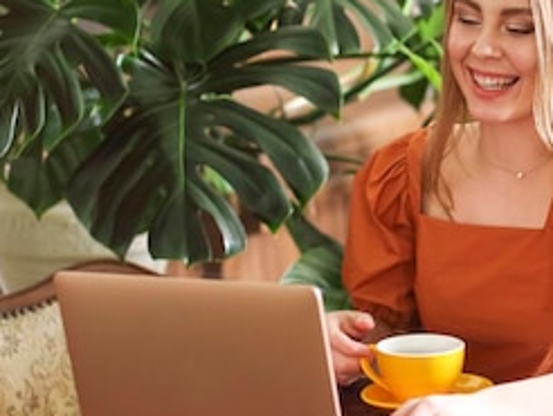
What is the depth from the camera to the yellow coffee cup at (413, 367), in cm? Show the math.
Opposite edges: (361, 366), (466, 351)
Real size across the view ≈ 10.7 cm
Apparent size = √((466 - 361)² + (366 - 351)²) = 106 px
Focal length ≈ 1920 px
Distance from the camera = focal length × real size / apparent size = 1920 × 10.7 / 106 = 193.8 cm
